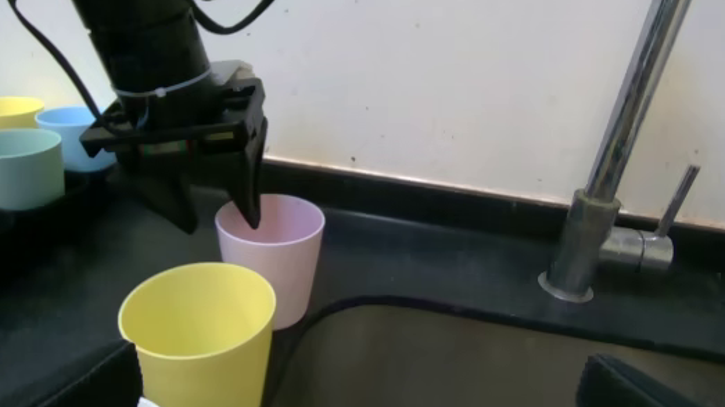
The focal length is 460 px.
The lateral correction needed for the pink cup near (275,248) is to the left.
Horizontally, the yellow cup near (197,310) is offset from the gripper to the left.
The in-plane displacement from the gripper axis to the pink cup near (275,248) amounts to 2 inches left and 3 inches down.
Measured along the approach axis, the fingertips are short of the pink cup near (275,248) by 7 inches.
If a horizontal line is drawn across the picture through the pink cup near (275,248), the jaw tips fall below it.
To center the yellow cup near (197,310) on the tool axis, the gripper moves 4 inches left and 4 inches down.
